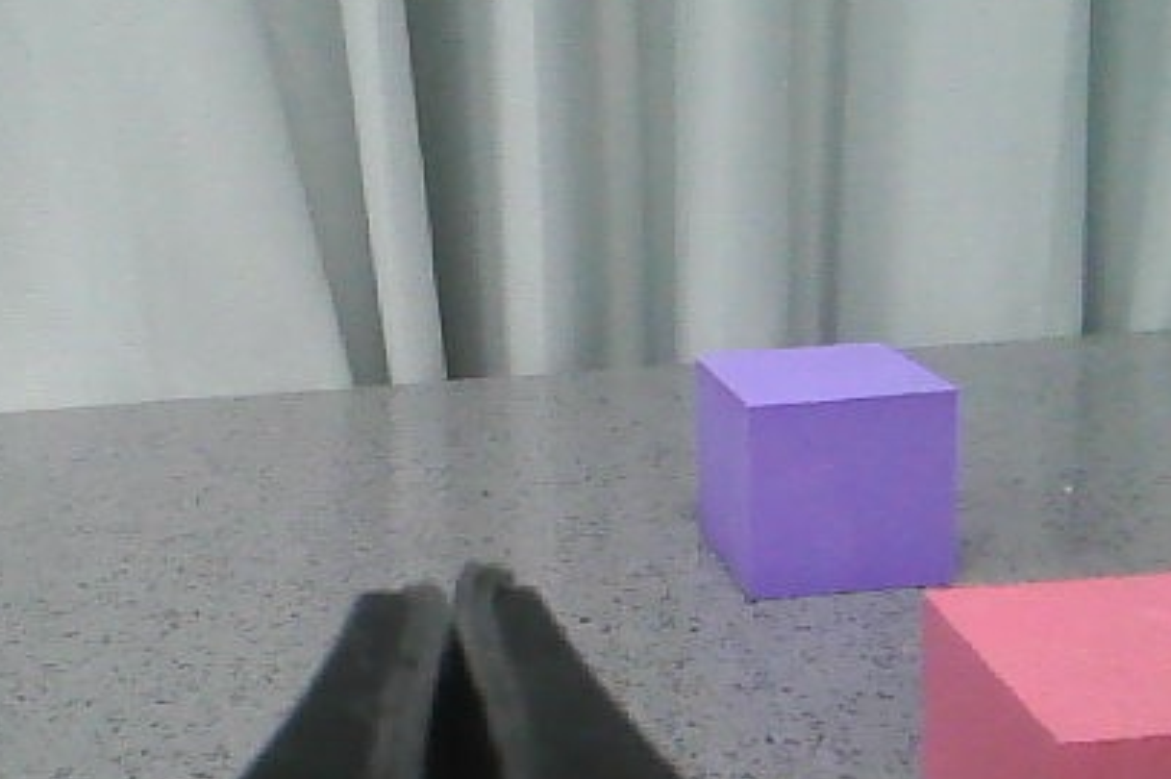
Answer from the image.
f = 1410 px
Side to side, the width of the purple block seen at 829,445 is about 7.8 cm.
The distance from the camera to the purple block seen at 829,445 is 40.4 cm.
